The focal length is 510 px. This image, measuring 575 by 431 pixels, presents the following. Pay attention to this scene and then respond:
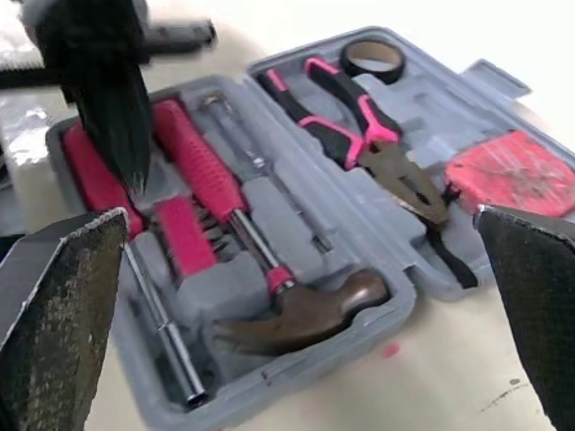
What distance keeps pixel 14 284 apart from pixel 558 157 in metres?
0.283

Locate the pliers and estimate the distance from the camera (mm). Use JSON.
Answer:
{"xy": [363, 128], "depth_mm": 294}

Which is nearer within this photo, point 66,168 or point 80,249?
point 80,249

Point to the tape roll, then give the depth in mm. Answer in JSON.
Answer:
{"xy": [371, 56], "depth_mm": 351}

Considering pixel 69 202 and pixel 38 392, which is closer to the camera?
pixel 38 392

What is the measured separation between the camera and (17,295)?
0.201ft

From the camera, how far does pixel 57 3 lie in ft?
0.719

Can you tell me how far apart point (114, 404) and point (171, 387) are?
0.096 feet

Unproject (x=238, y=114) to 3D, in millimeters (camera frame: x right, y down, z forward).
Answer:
(-30, -60, 299)

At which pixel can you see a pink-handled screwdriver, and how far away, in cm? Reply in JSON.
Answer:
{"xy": [97, 172], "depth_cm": 25.4}

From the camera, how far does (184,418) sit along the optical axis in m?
0.178

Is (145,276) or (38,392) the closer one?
(38,392)

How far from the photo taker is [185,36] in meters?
0.261

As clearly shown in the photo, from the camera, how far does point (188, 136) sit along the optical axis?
0.923 ft

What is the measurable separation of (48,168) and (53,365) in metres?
0.239

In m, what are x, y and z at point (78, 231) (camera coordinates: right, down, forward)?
(-0.033, 0.002, 0.078)

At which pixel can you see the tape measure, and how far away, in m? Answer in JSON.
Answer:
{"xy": [510, 175], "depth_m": 0.263}

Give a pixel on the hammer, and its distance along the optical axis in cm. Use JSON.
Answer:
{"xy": [310, 315], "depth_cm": 20.9}

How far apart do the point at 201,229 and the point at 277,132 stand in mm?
76

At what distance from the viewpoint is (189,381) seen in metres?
0.188

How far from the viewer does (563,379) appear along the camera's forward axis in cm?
7.8

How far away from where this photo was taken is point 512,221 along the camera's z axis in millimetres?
94
